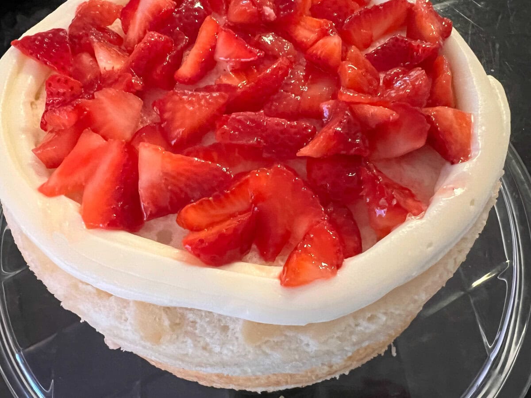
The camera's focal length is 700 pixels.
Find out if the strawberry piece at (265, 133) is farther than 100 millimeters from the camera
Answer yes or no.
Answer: Yes.
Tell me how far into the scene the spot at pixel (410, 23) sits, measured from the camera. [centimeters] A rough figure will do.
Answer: 30 centimeters.
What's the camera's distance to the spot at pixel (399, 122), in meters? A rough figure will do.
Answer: 0.26 meters.
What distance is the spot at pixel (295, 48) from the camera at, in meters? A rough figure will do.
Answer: 0.30 meters.
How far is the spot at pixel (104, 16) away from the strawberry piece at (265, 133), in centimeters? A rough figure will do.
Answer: 10 centimeters.
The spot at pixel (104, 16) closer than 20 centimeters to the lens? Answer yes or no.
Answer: No.
